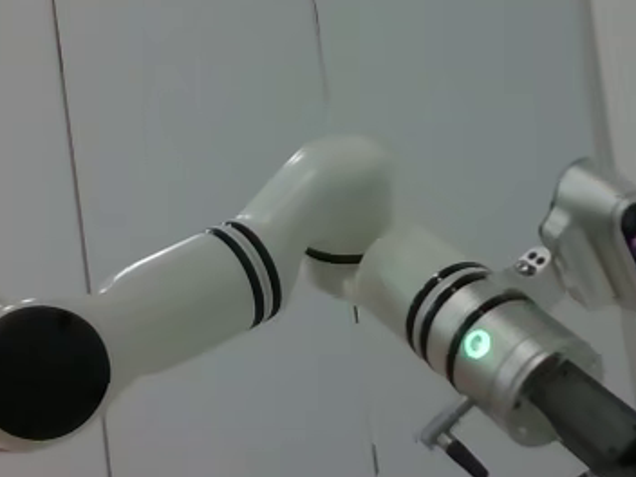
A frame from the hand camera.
### Is pixel [279, 53] less than 1 m out from the lens? Answer yes or no.
no

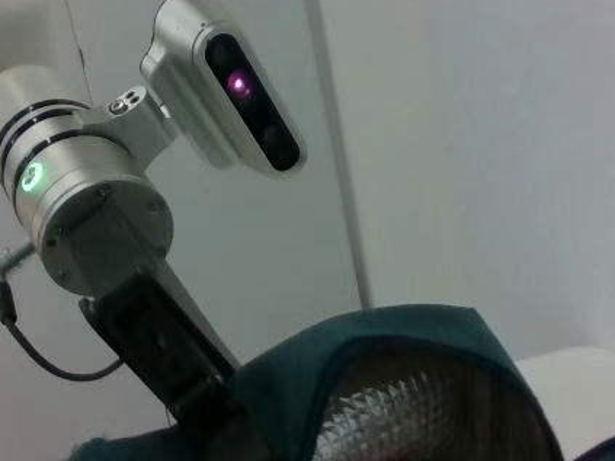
### Is the pale panelled wall at [486, 106] less than 0.6 m out from the lens? Answer yes or no.
no

